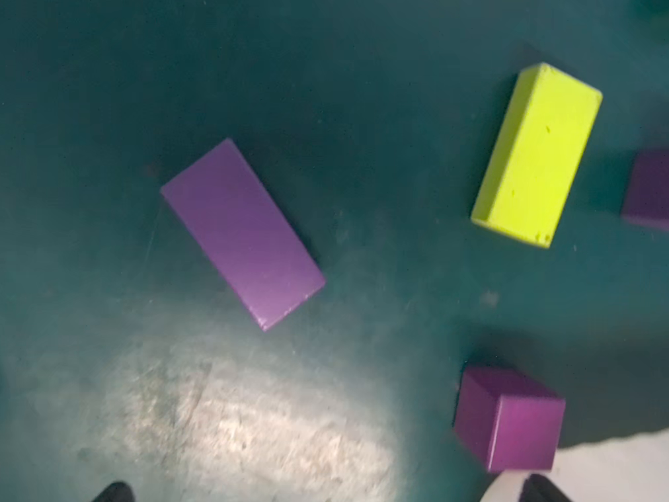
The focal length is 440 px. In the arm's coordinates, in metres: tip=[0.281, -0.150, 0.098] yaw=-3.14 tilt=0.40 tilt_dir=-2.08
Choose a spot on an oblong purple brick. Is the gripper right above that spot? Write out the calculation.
Oblong purple brick: at (242, 233)
Where the gripper would land: (282, 342)
Gap right in the image: about -0.015 m
Gap up in the image: about 0.043 m
Image right, in the arm's axes = (cos(yaw), sin(yaw)) = (cos(-3.14), sin(-3.14)) = (-1.000, -0.002)
Image up, in the arm's axes = (-sin(yaw), cos(yaw)) = (0.002, -1.000)
Move = gap right * image right + gap up * image up = -0.015 * (-1.000, -0.002) + 0.043 * (0.002, -1.000) = (0.015, -0.043) m
New position = tip + move = (0.281, -0.150) + (0.015, -0.043) = (0.296, -0.193) m
Length of the move = sqrt(0.015^2 + (-0.043)^2) = 0.046 m
Lined up (within 0.02 m)? 0.046 >= 0.02, so no
